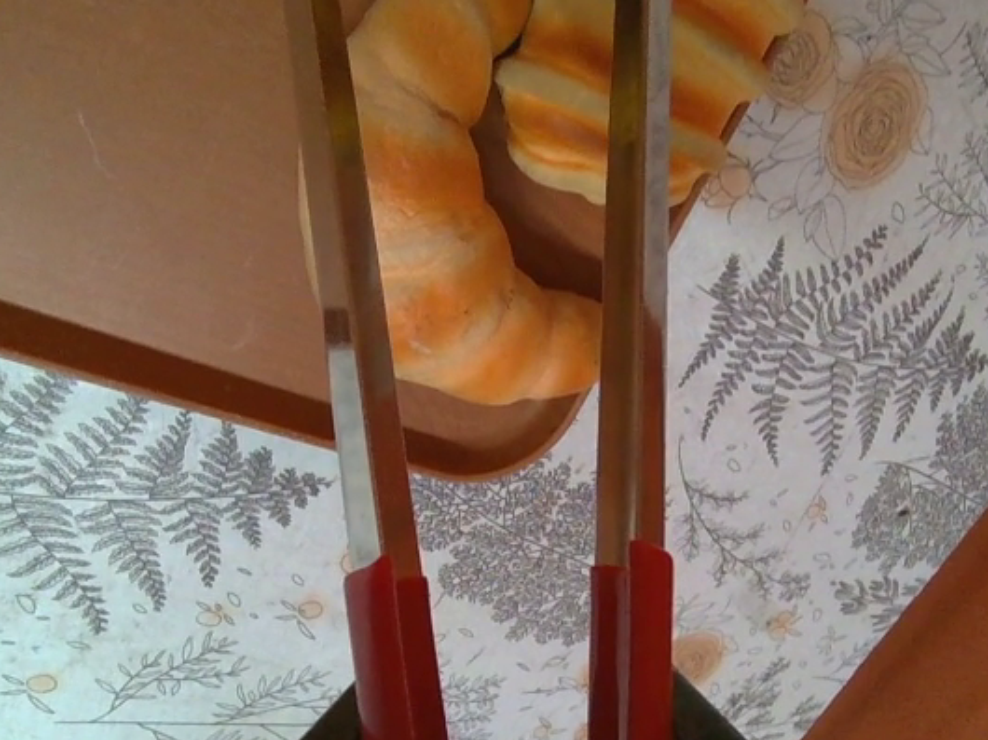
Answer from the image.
**From which side of the photo should a sideways-moving cover start so that the ridged loaf at (683, 77) stays visible longer than the golden croissant at (450, 261), left or right?
a: right
b: left**
b

**Looking at this photo directly, which side of the picture is the ridged loaf at (683, 77) on, left or right?
a: left
b: right**
b

